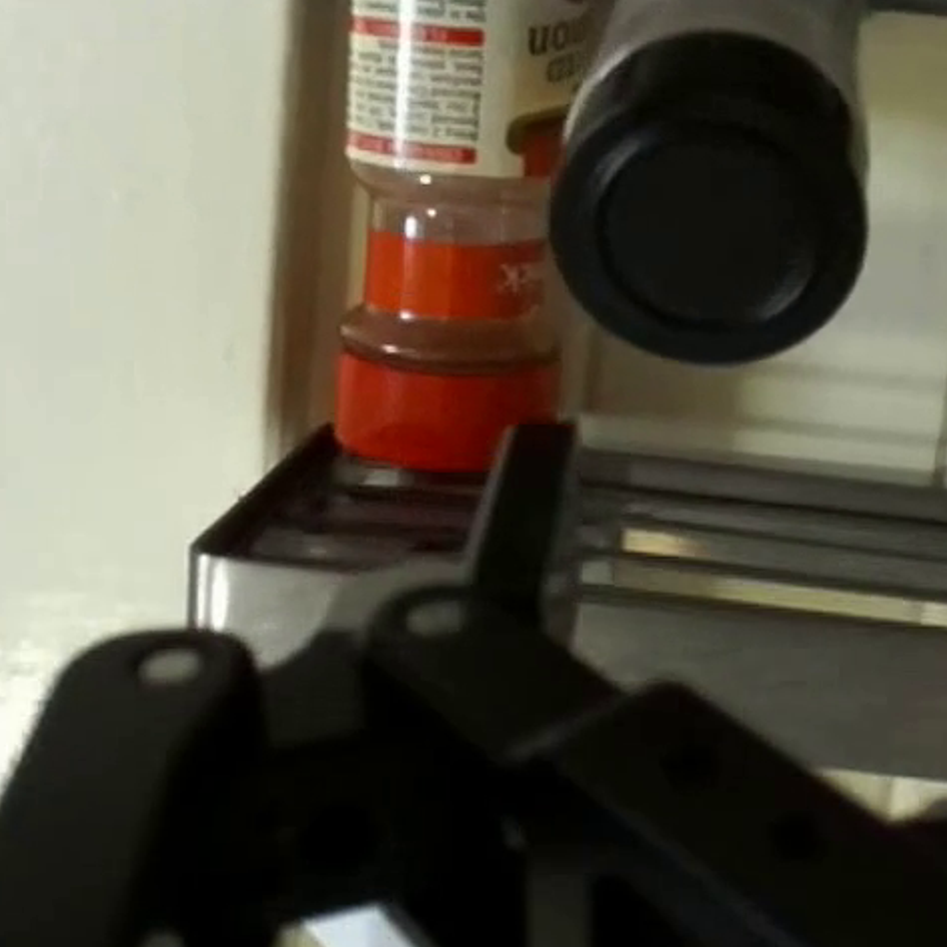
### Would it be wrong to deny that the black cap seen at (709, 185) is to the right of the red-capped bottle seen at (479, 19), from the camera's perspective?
yes

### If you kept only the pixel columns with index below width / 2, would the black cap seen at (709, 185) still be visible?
no

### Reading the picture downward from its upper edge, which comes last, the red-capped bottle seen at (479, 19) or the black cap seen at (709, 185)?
the black cap

